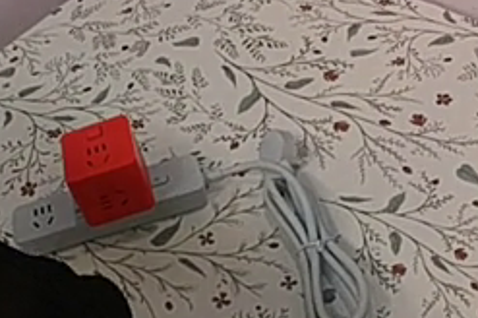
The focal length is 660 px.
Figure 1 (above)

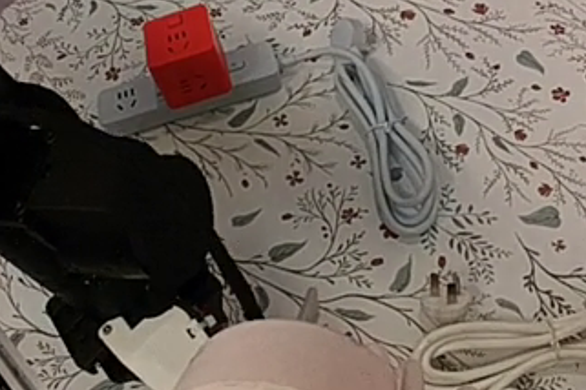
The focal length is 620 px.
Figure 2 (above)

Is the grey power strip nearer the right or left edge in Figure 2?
left

